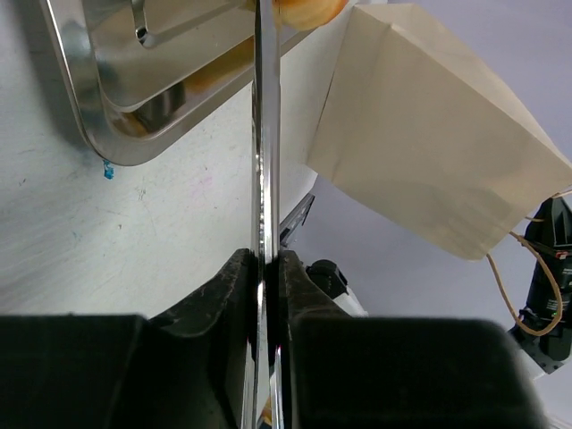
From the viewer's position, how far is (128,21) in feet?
0.408

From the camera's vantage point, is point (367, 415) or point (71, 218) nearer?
point (367, 415)

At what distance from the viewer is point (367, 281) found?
95.5 cm

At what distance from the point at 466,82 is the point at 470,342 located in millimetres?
380

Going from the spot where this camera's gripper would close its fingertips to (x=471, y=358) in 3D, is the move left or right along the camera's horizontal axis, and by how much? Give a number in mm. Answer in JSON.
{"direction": "right", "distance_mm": 23}

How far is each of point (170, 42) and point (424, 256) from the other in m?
0.854

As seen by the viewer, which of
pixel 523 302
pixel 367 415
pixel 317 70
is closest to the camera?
pixel 367 415

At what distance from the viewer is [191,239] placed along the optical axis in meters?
0.276

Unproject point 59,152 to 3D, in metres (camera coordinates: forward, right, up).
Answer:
(0.123, -0.078, 0.023)

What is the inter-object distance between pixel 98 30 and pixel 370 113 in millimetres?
389

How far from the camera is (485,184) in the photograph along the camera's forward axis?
330 mm

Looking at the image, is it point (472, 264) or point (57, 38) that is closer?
point (57, 38)

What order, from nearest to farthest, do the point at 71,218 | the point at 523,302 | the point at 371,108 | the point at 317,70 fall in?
1. the point at 71,218
2. the point at 317,70
3. the point at 371,108
4. the point at 523,302

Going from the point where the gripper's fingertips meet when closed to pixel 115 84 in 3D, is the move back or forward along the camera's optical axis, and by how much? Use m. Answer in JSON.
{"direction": "back", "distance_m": 0.018}

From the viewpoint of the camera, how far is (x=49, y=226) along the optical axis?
134 mm

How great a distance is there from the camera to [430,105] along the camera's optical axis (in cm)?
37.1

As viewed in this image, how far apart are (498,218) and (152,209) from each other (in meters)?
0.316

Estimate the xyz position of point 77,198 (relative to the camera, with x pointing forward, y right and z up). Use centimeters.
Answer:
(14.1, -8.2, 0.8)

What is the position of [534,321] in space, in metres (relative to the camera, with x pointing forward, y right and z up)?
(0.578, 0.426, -0.172)

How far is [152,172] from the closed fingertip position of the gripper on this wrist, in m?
0.080

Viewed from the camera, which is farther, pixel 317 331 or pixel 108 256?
pixel 108 256

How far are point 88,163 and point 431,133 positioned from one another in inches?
13.56

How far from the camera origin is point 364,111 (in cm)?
46.2

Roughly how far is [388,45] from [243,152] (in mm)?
234

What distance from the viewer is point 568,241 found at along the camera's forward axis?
0.527m

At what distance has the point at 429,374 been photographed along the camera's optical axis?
0.030 m

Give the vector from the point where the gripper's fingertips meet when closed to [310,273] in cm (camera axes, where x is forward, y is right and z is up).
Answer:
(48.5, 6.2, -8.4)
